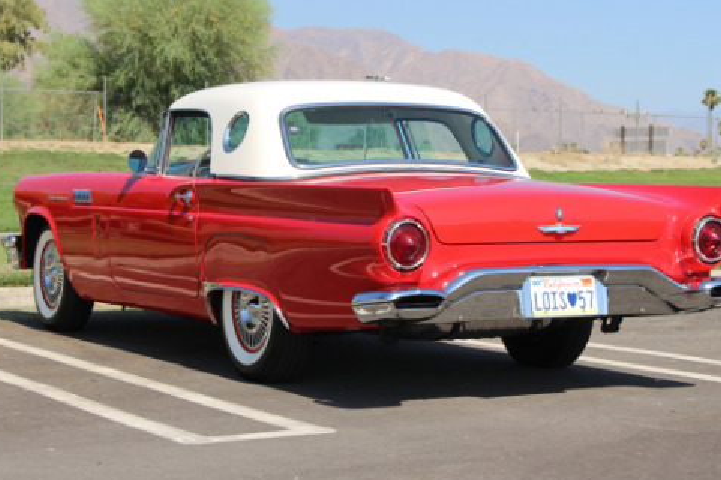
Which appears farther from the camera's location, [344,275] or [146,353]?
[146,353]

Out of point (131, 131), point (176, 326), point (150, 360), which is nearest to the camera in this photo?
point (150, 360)

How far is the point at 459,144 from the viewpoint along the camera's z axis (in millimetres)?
8282

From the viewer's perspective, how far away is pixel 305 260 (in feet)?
22.2

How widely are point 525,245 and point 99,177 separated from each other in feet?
12.0

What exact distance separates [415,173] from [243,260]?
117 centimetres

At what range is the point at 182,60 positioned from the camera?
149 feet

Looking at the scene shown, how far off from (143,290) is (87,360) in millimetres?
564

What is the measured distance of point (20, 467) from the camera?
5309 mm

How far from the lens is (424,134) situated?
26.6 feet

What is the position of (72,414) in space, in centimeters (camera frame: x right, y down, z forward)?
(-142, 86, 647)

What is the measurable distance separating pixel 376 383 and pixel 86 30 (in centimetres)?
4267

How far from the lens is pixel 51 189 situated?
9.66 m

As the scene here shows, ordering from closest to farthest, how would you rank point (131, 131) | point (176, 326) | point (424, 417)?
point (424, 417) < point (176, 326) < point (131, 131)

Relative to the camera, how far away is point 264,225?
7.07 meters

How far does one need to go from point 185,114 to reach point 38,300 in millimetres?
2344

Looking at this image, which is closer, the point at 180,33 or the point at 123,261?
the point at 123,261

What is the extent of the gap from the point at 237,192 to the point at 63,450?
84.7 inches

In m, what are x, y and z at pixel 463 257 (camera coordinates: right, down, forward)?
(0.51, 0.09, 6.47)

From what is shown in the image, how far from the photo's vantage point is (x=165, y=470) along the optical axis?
5222 millimetres

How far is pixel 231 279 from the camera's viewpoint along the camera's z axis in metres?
7.37

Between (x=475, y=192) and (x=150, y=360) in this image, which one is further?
(x=150, y=360)

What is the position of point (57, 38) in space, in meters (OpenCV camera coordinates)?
(-11.65, -7.76, 50.30)
